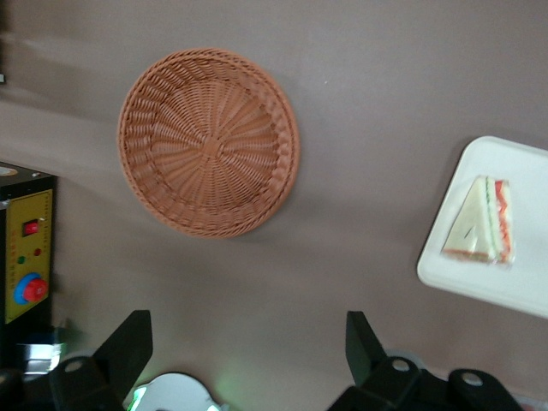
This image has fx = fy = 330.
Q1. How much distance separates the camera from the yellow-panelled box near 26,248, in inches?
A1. 22 in

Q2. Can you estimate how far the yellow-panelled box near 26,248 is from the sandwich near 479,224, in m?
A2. 0.77 m

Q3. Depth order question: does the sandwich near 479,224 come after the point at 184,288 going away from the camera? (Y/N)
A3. N

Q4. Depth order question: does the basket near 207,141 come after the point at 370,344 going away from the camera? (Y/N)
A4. Y

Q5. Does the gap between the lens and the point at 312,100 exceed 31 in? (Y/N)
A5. N

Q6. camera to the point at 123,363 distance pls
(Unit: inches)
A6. 5 in

